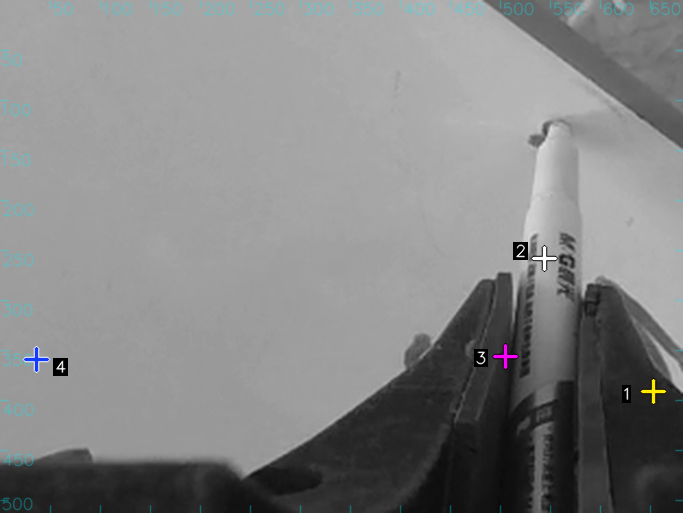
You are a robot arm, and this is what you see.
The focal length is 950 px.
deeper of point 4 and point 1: point 4
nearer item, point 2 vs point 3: point 3
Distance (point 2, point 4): 11.0 centimetres
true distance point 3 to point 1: 1.9 centimetres
